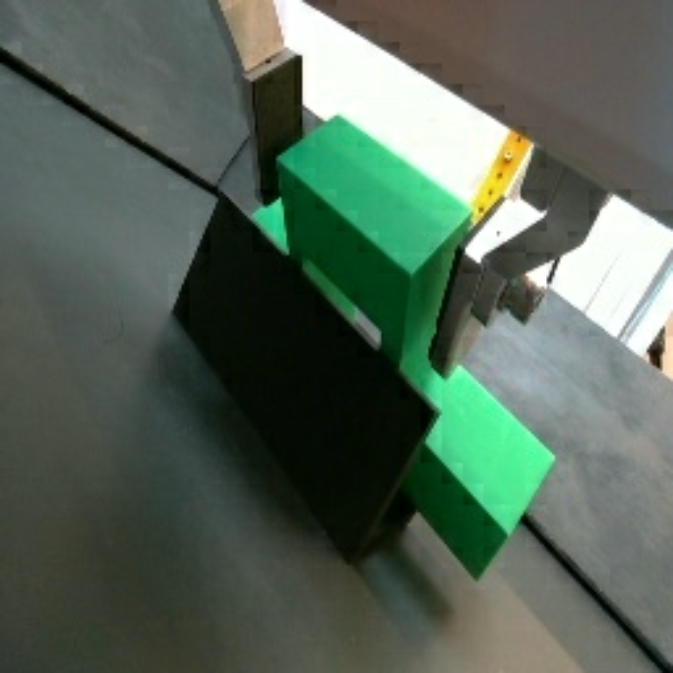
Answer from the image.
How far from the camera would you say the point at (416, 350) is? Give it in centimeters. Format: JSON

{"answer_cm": 14.3}

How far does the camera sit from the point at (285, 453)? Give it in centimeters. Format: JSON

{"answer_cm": 15.4}

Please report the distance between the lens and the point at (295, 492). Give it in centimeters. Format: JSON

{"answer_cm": 14.8}

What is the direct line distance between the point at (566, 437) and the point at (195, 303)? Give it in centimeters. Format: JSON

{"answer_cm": 32.1}

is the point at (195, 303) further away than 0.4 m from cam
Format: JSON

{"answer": false}

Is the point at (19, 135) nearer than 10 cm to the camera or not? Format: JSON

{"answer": false}

